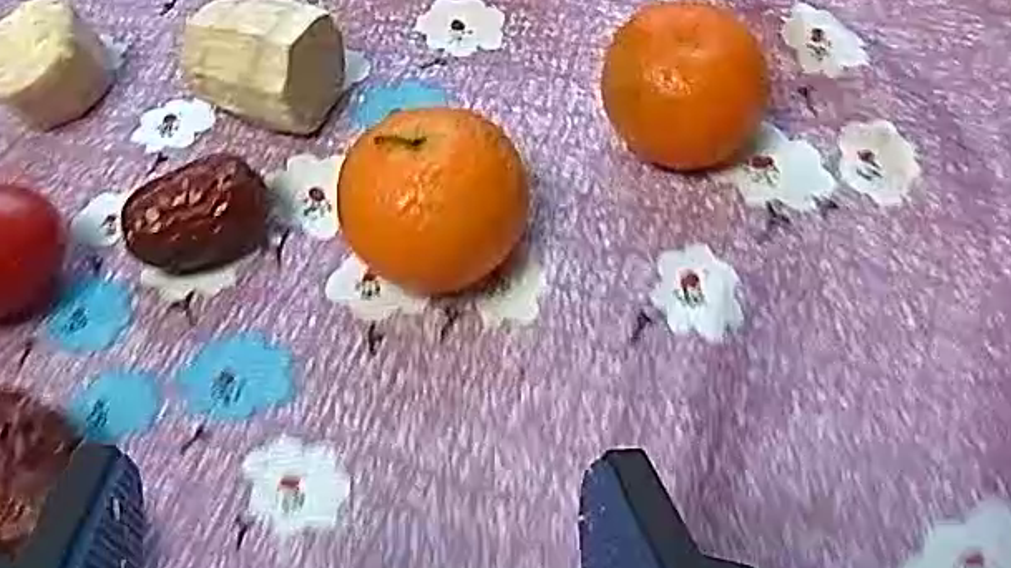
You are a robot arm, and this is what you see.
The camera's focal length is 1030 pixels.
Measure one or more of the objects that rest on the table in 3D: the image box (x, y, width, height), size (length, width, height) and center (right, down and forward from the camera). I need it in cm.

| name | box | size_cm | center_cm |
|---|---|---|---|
| brown dried date | [120, 154, 149, 120] | [3.0, 1.7, 1.6] | [-6.4, -1.2, 20.7] |

